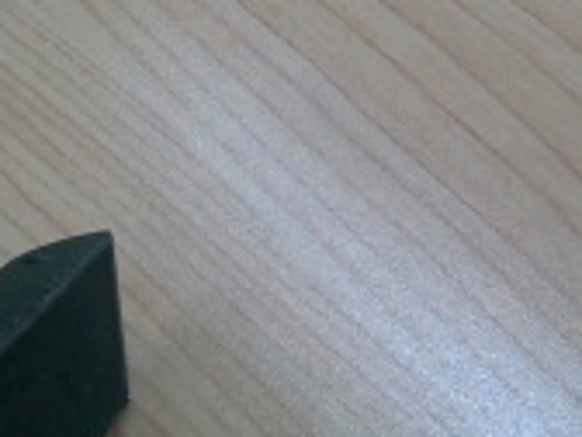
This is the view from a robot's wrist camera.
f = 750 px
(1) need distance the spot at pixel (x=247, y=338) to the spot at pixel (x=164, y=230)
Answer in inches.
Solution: Roughly 0.9in
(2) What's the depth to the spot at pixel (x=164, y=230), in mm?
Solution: Roughly 116mm
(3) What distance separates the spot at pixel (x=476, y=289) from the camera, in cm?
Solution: Roughly 10.6cm
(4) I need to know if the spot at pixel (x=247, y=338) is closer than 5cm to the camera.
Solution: No
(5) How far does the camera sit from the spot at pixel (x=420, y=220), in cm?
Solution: Roughly 11.2cm
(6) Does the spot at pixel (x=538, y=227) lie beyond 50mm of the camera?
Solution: Yes
